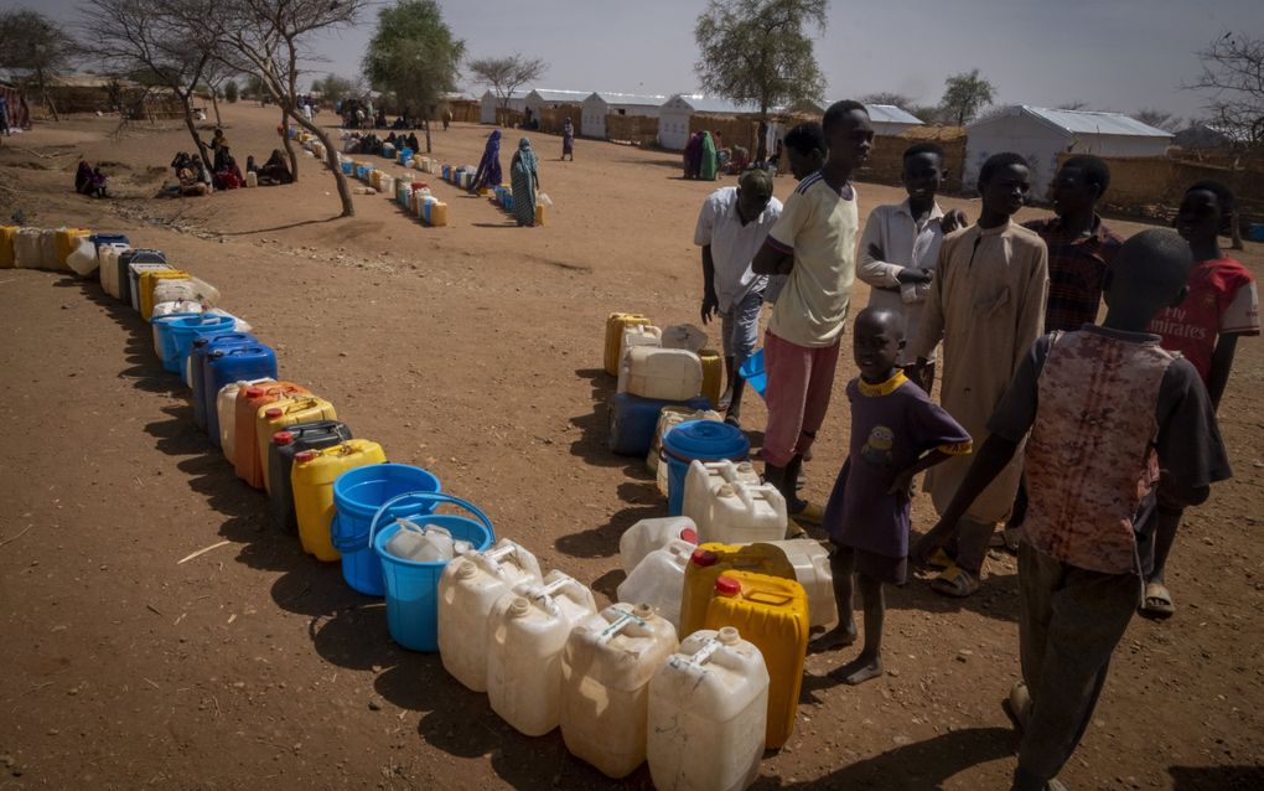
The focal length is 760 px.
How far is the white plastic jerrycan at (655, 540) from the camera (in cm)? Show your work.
Opposite edges: (618, 554), (694, 521)
Actual size ≈ 37.4 cm
Size in pixels = sqrt((694 - 618)^2 + (554 - 521)^2) = 83 px
Distance = focal length * actual size / size in pixels = 760 * 37.4 / 83 = 342.5 cm
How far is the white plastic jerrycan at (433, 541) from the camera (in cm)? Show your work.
Opposite edges: (392, 533), (472, 548)
Actual size ≈ 33.5 cm
Size in pixels = sqrt((472 - 392)^2 + (548 - 533)^2) = 81 px
Distance = focal length * actual size / size in pixels = 760 * 33.5 / 81 = 314.3 cm
